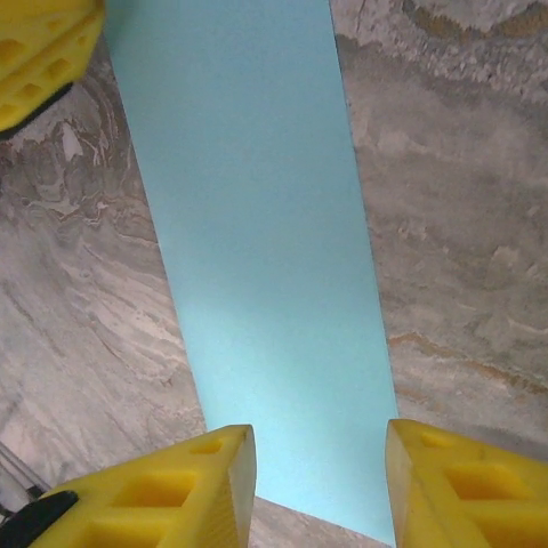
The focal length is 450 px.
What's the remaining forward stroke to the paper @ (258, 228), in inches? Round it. 3 in.
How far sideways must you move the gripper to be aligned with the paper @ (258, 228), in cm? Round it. Estimate: 2 cm left.
